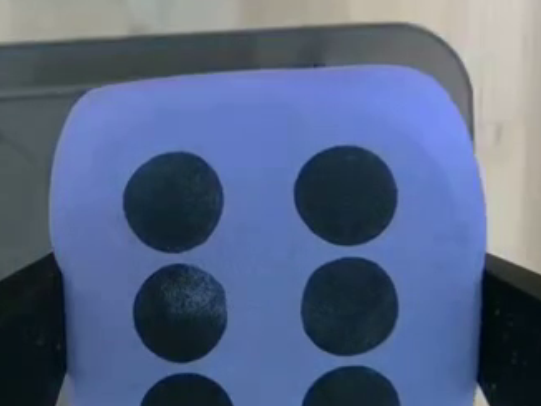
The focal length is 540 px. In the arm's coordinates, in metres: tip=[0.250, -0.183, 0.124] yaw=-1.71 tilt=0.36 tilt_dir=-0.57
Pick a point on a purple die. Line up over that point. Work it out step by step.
Purple die: pixel (268, 274)
Where the gripper would land: (261, 268)
Gap right in the image ≈ -0.005 m
Gap up in the image ≈ 0.003 m
Image right, in the arm's axes = (cos(yaw), sin(yaw)) = (cos(-1.71), sin(-1.71)) = (-0.139, -0.990)
Image up, in the arm's axes = (-sin(yaw), cos(yaw)) = (0.990, -0.139)
Move = gap right × image right + gap up × image up = -0.005 × (-0.139, -0.990) + 0.003 × (0.990, -0.139) = (0.004, 0.005) m
Goal = tip + move = (0.250, -0.183) + (0.004, 0.005) = (0.254, -0.178) m
Length of the move = √(0.004² + 0.005²) = 0.006 m
Lined up before the move (within 0.02 m)? 0.006 < 0.02, so yes
